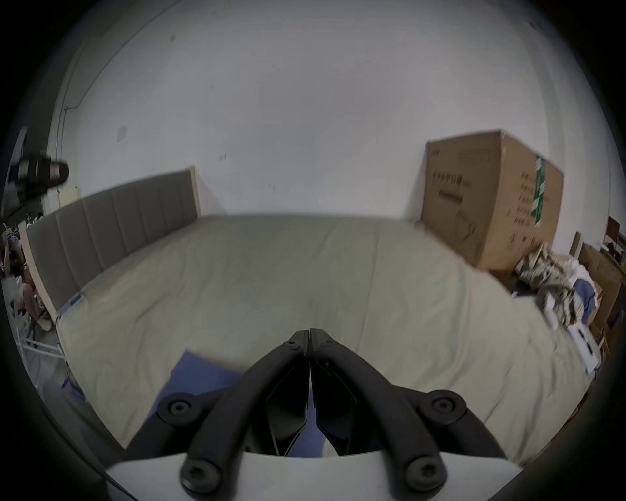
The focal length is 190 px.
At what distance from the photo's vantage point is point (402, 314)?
1.150 ft

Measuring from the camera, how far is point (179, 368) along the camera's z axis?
216 millimetres

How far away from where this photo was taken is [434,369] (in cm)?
22.3

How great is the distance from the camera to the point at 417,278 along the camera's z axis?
1.520 ft

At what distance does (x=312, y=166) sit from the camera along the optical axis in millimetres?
1002

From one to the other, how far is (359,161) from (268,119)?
598mm

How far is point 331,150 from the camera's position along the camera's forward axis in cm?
94.9

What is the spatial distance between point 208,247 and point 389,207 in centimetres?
98.9

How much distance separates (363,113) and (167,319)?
1.220 m

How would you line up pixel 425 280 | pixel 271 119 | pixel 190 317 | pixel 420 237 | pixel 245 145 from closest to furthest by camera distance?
1. pixel 190 317
2. pixel 425 280
3. pixel 420 237
4. pixel 271 119
5. pixel 245 145

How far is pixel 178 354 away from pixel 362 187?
109.1 cm

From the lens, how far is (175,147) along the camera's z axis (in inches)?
39.66

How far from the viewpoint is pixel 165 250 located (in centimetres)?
65.2

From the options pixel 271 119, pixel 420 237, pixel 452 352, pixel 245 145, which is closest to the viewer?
pixel 452 352

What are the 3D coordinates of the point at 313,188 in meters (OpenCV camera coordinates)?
(0.003, -0.369, 1.055)

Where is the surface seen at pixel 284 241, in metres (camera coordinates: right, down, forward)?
(-0.110, -0.039, 0.709)

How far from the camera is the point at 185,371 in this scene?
213 millimetres

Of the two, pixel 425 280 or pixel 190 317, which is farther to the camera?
pixel 425 280

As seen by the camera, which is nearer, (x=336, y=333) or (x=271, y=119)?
(x=336, y=333)

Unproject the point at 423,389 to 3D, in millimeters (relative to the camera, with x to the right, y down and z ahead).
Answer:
(166, 209, 196)

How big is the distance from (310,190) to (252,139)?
491 mm

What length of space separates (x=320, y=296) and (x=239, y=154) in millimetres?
1048

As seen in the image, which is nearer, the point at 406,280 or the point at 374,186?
the point at 406,280
